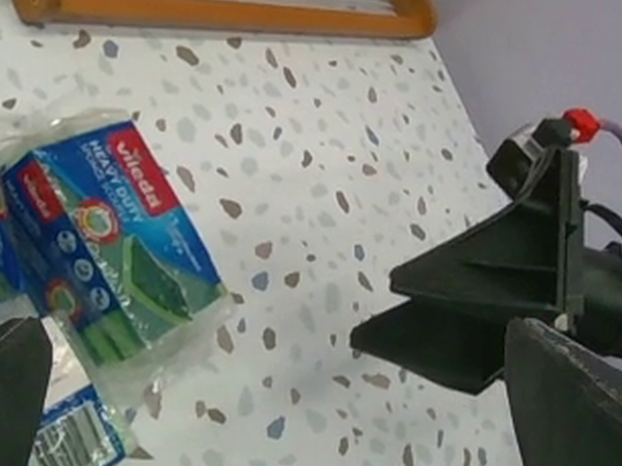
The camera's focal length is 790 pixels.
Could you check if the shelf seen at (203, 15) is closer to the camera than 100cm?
yes
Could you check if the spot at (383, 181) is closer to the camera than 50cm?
no
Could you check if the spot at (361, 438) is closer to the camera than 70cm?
yes
